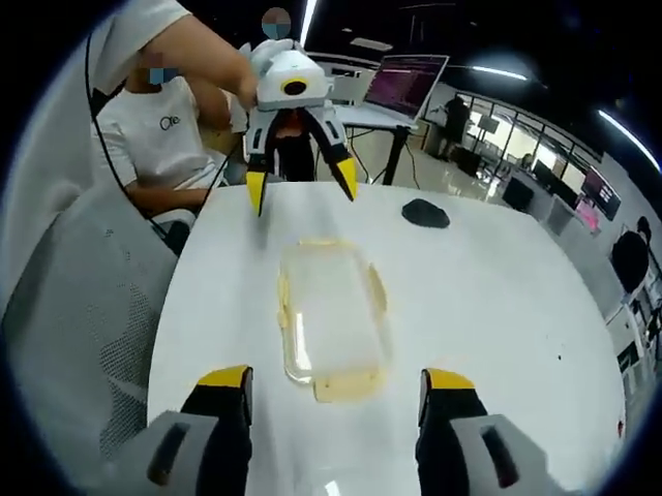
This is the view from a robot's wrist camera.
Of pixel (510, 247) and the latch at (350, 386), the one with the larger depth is pixel (510, 247).
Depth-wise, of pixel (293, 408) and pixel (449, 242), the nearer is pixel (293, 408).
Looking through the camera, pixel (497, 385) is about 18 centimetres away.
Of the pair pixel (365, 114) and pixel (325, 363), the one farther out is pixel (365, 114).
